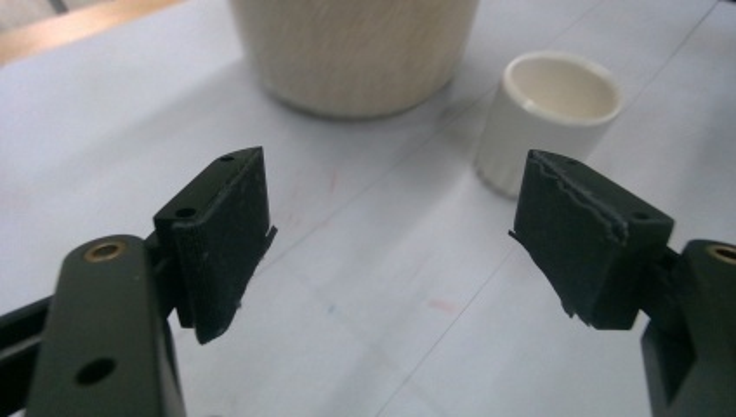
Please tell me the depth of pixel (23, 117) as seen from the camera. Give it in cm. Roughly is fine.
The camera sees pixel (23, 117) at a depth of 27 cm.
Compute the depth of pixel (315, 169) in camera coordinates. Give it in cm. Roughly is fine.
The depth of pixel (315, 169) is 25 cm.
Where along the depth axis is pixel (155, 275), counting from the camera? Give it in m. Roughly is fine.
Looking through the camera, pixel (155, 275) is about 0.07 m away.
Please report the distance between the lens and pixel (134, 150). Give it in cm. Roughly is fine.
The distance from the camera to pixel (134, 150) is 25 cm.
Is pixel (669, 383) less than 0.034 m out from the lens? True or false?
false
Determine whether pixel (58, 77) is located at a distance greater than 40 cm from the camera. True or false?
false
